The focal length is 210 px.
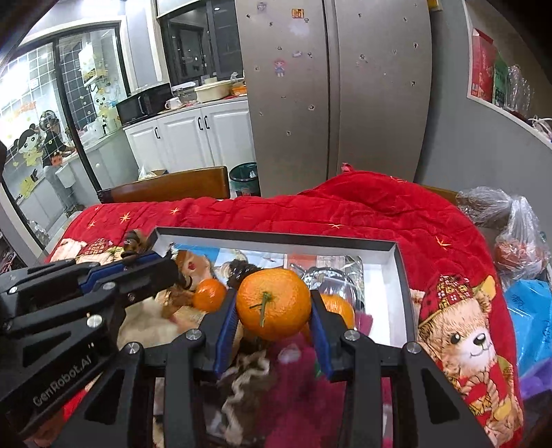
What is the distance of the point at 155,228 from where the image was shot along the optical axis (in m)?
0.262

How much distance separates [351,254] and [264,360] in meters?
0.164

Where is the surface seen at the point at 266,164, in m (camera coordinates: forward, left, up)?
(1.112, 0.032, 0.406)

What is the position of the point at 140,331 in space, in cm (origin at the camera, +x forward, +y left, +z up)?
(11.9, 9.3, -6.6)

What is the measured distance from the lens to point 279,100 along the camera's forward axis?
0.833 m

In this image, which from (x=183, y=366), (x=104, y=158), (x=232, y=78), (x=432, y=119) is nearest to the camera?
(x=183, y=366)

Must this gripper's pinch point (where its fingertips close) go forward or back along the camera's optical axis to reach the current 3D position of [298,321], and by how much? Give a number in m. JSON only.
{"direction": "back", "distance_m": 0.034}

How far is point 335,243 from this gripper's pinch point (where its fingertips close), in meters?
0.121

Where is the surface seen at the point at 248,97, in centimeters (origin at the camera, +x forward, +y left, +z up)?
(84.4, 11.0, 67.1)

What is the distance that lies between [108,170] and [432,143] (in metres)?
2.523

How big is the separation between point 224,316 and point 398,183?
332 millimetres

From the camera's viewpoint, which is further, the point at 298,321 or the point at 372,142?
the point at 372,142

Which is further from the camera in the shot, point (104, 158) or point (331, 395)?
point (104, 158)

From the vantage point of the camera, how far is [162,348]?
0.070 metres

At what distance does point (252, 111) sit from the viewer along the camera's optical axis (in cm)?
89.8

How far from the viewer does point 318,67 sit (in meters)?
0.679

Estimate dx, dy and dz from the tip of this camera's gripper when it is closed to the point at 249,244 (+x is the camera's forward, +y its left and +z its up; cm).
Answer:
(12.1, 2.8, 2.9)

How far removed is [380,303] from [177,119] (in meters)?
1.728

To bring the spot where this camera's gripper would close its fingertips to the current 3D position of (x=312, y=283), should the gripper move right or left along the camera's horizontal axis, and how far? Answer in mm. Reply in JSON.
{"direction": "right", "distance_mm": 32}

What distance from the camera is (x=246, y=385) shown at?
0.089 metres

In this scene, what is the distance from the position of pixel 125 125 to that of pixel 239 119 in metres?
1.130

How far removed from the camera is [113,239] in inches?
12.34

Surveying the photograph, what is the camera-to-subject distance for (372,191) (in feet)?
0.952

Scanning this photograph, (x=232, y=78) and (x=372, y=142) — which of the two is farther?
(x=232, y=78)

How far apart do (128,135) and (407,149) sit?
2156 mm

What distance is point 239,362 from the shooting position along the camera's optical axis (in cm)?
11.6

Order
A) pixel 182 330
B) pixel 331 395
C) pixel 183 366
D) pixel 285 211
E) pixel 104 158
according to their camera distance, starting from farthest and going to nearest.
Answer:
pixel 104 158
pixel 285 211
pixel 182 330
pixel 331 395
pixel 183 366
